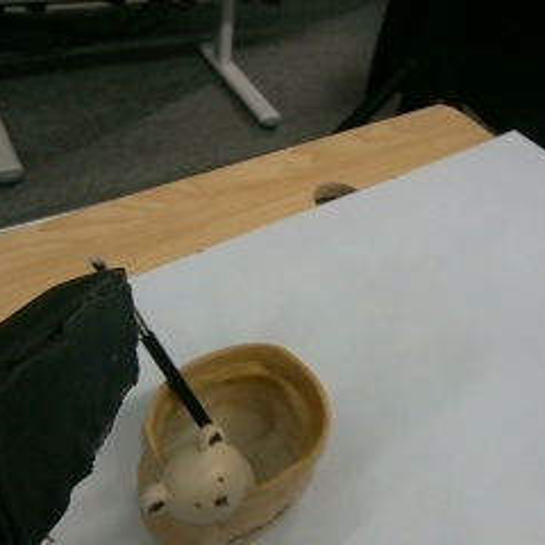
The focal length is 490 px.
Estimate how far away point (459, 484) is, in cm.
28.2
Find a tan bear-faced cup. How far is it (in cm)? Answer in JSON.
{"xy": [223, 471], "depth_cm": 16.6}
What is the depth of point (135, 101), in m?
1.501
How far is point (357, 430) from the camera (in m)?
0.291
